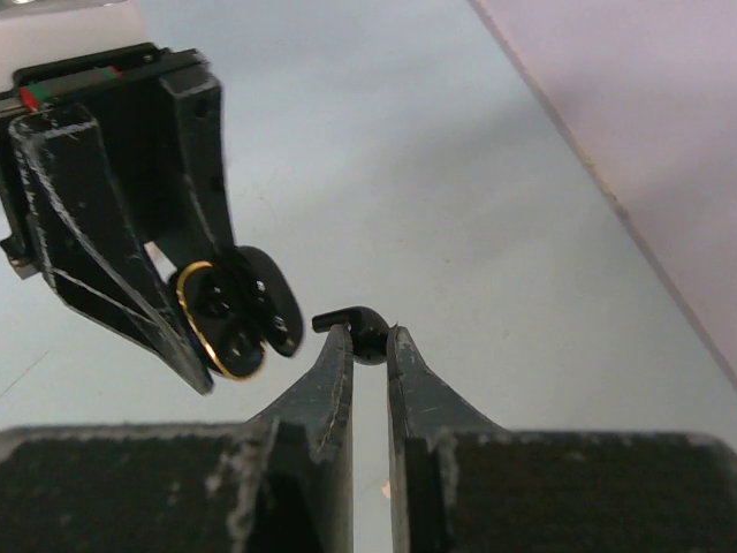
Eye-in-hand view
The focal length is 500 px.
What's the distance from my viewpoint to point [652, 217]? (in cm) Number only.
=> 62.4
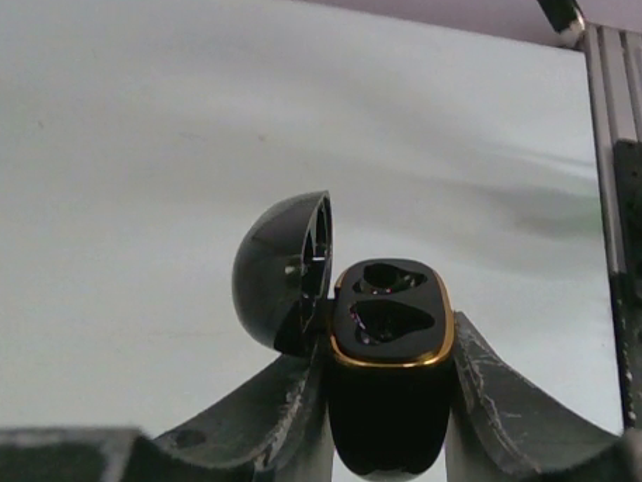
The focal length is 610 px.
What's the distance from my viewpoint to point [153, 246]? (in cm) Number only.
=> 50.6
